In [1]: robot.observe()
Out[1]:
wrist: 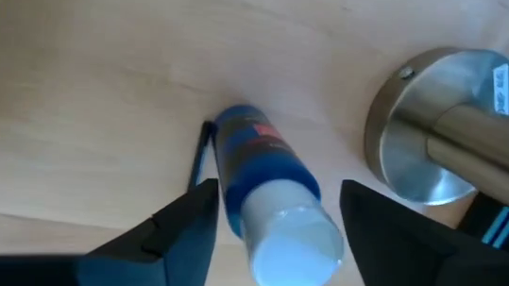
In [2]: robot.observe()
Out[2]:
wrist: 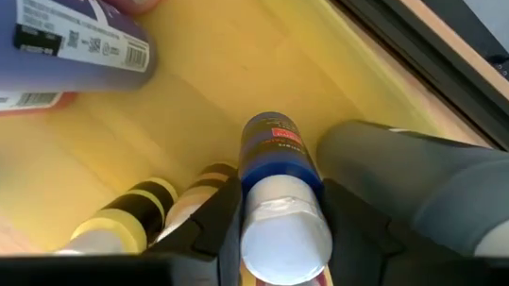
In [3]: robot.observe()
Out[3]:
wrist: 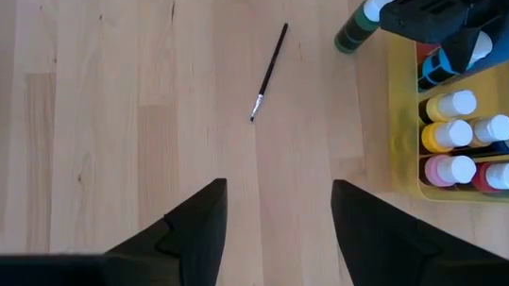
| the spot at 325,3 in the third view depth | 0.418 meters |
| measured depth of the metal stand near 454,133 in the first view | 0.161 meters |
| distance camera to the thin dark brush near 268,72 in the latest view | 0.392 meters |
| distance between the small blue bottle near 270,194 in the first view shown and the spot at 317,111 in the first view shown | 0.098 meters |
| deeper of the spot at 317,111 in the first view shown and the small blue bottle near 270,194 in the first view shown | The spot at 317,111 in the first view shown |
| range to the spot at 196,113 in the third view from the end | 0.163 meters |
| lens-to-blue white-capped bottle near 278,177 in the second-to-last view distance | 0.102 meters |
